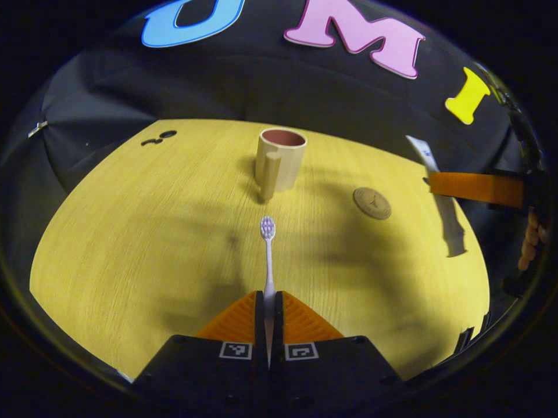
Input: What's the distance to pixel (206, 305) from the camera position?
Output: 17.5 cm
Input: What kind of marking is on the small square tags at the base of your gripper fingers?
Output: They have black-and-white square marker patterns on them.
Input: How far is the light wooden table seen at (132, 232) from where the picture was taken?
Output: 21.7 cm
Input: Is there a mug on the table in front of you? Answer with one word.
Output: Yes
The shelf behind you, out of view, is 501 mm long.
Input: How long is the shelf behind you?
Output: 501 mm
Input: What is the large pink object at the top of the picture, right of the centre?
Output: It is a big pink letter M.
